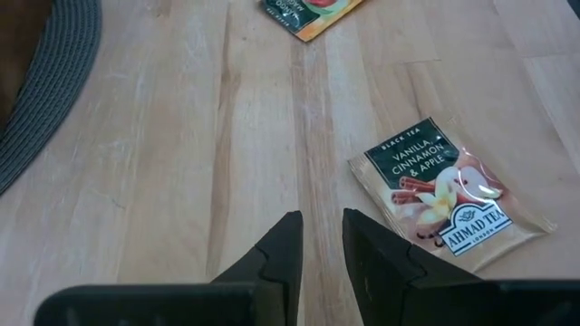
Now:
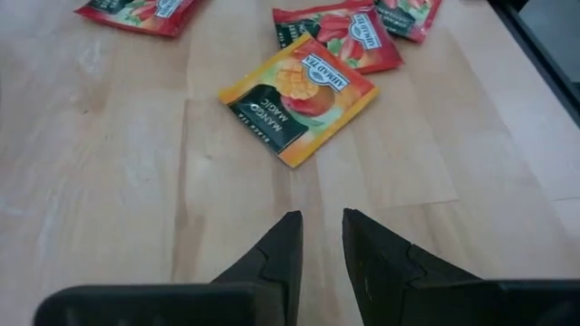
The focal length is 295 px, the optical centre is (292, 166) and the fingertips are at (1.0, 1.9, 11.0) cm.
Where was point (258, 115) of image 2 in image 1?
[281, 8]
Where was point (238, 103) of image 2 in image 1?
[267, 1]
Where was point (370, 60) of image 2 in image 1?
out of view
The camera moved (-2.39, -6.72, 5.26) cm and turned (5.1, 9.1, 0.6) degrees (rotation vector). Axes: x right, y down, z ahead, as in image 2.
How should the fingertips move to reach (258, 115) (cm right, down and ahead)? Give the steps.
In image 1: (281, 8)
Lens distortion: small
With the camera's turn undone = (281, 8) rotated by (-5.1, -9.1, -0.6) degrees = (233, 38)
Shift in y = 38 - 115 = -77 px
Pixels from centre = 38 - 166 = -128 px
Depth = (focal length * move down - pixels from centre * move ahead) / shift = (295 * (-6.72) - (-128) * 5.26) / (-77) = (-1982.4 - (-673.28)) / (-77) = -1309.12 / (-77) = 17.0 cm
Right of the camera = (x - centre x) * depth / focal length = (258 - 292) * 17.0 / 295 = -2.0 cm
Down from the camera = (y - centre y) * depth / focal length = (115 - 166) * 17.0 / 295 = -2.9 cm
From the fingertips = (right, down, depth) - fingertips = (-2.0, -2.9, 17.0) - (1.0, 1.9, 11.0) = (-3.0, -4.8, 6.0) cm
Is that point where the fingertips would close? no
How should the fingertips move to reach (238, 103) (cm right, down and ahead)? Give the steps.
In image 1: (267, 1)
Lens distortion: small
With the camera's turn undone = (267, 1) rotated by (-5.1, -9.1, -0.6) degrees = (219, 31)
Shift in y = 31 - 103 = -72 px
Pixels from centre = 31 - 166 = -135 px
Depth = (focal length * move down - pixels from centre * move ahead) / shift = (295 * (-6.72) - (-135) * 5.26) / (-72) = (-1982.4 - (-710.1)) / (-72) = -1272.3 / (-72) = 17.7 cm
Right of the camera = (x - centre x) * depth / focal length = (238 - 292) * 17.7 / 295 = -3.2 cm
Down from the camera = (y - centre y) * depth / focal length = (103 - 166) * 17.7 / 295 = -3.8 cm
From the fingertips = (right, down, depth) - fingertips = (-3.2, -3.8, 17.7) - (1.0, 1.9, 11.0) = (-4.2, -5.7, 6.7) cm
Is that point where the fingertips would close? no
